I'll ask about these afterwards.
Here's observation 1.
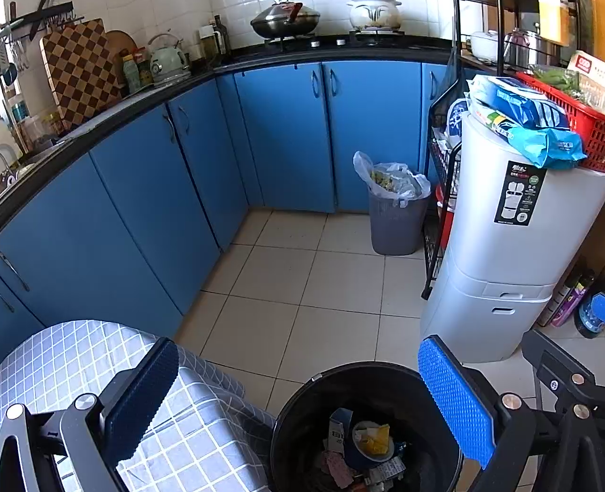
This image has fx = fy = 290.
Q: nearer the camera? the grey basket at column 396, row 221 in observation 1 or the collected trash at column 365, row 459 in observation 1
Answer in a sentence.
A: Between the collected trash at column 365, row 459 in observation 1 and the grey basket at column 396, row 221 in observation 1, the nearer to the camera turns out to be the collected trash.
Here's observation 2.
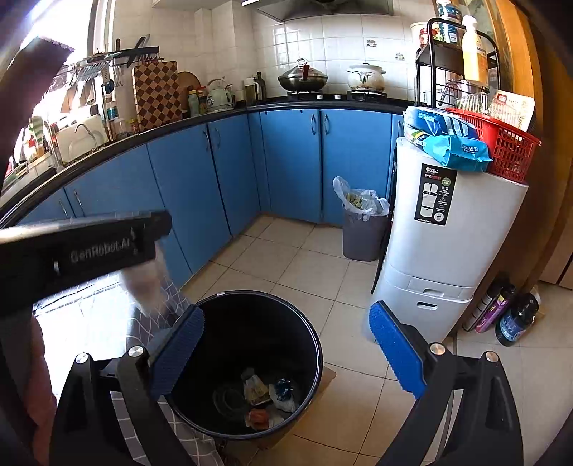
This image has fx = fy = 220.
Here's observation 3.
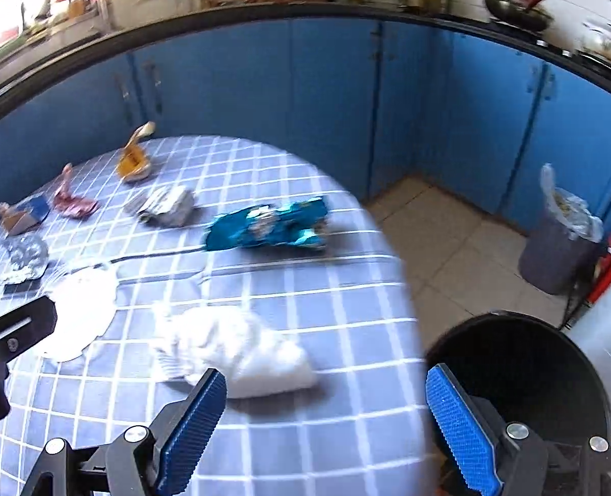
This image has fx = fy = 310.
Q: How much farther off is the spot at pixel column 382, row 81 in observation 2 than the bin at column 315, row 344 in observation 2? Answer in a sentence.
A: The depth of the spot at pixel column 382, row 81 in observation 2 exceeds that of the bin at column 315, row 344 in observation 2 by 698mm.
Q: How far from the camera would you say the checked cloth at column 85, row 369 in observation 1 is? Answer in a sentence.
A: The camera sees the checked cloth at column 85, row 369 in observation 1 at a depth of 279mm.
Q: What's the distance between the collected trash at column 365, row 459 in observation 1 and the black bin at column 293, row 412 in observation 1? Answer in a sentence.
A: The estimated distance from the black bin at column 293, row 412 in observation 1 to the collected trash at column 365, row 459 in observation 1 is 180mm.
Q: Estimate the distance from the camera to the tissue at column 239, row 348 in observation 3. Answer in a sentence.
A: The distance from the camera to the tissue at column 239, row 348 in observation 3 is 135mm.
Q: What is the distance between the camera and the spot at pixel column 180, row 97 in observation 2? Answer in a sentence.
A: From the lens, the spot at pixel column 180, row 97 in observation 2 is about 1057mm away.
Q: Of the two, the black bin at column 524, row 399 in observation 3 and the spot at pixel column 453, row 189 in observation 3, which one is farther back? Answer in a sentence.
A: Of the black bin at column 524, row 399 in observation 3 and the spot at pixel column 453, row 189 in observation 3, the one with the larger depth is the spot at pixel column 453, row 189 in observation 3.
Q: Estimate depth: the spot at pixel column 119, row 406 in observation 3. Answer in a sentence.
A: From where the picture was taken, the spot at pixel column 119, row 406 in observation 3 is about 135mm away.
